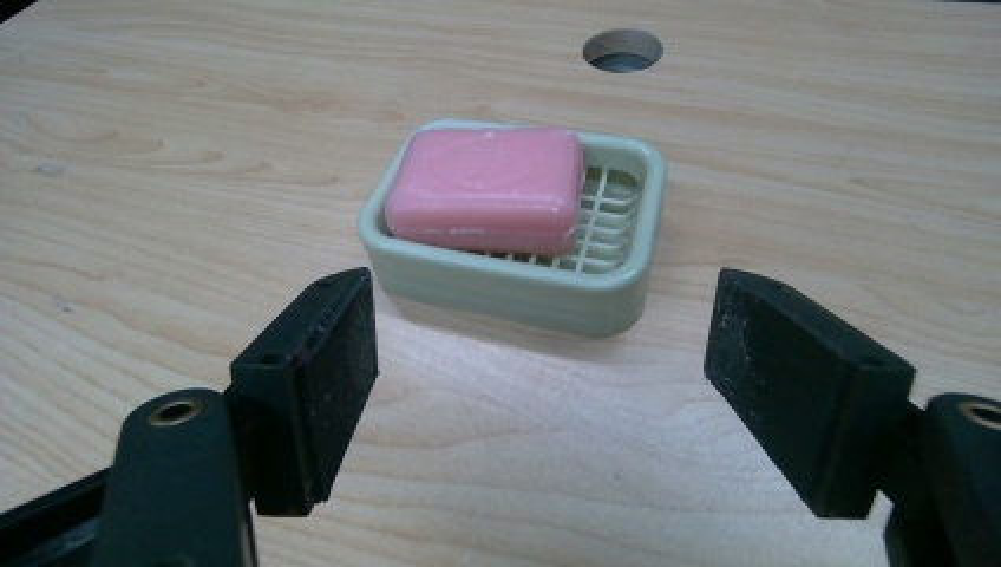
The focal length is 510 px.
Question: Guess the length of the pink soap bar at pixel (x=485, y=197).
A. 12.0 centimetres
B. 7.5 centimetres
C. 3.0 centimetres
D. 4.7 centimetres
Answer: B

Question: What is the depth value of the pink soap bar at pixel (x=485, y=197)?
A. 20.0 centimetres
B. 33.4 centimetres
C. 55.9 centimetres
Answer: A

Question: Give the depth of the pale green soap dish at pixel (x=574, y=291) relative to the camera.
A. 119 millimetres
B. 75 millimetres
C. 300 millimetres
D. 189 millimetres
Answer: D

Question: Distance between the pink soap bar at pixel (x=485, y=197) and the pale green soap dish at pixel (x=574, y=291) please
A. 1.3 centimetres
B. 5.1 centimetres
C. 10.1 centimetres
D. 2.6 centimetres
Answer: B

